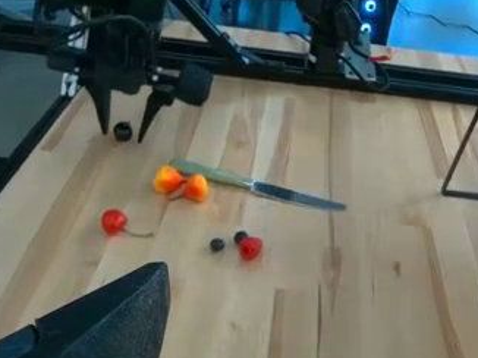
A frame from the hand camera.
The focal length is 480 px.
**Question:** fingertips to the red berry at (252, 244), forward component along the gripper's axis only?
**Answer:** 351 millimeters

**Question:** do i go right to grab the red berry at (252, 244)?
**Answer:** nope

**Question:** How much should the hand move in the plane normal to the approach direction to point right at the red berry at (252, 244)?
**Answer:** left by 53 millimeters, then down by 152 millimeters

